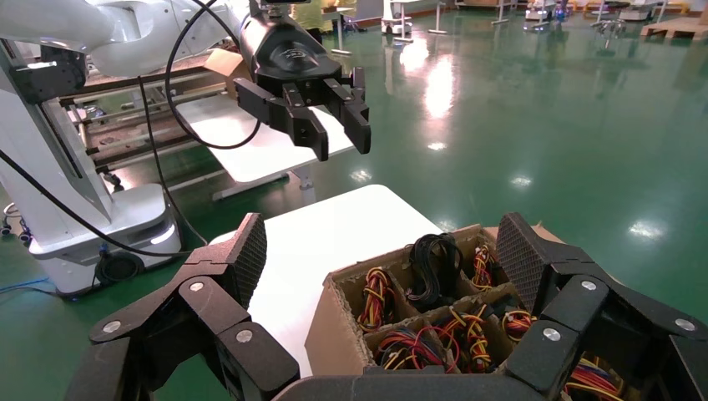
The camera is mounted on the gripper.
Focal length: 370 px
- Work out how far the spot at (434,336) is from the camera's viewpoint. (in meters) A rough figure will do. Format: JSON
- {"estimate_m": 0.4}
- I want to know how far the spot at (670,67) is from the spot at (417,209). (in meters) A rough figure will do. Format: JSON
- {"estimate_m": 4.5}
- How far is the spot at (686,210) from me, looking through this camera in meters? A rough figure will do. Format: JSON
- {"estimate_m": 2.0}
- in the picture how much farther away the spot at (32,352) is than the spot at (10,73)
(in meters) A rough figure will do. Format: JSON
- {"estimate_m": 0.3}
- Tell me the distance from the camera to the spot at (535,99). (in meters) A rough figure will do. Format: JSON
- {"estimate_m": 3.6}
- need distance the spot at (686,210) to the spot at (434,336)
(in meters) A rough figure will do. Format: JSON
- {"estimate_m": 2.4}
- How far does the camera sit from the spot at (417,209) in meters? A rough figure will do. Format: JSON
- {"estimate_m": 2.2}
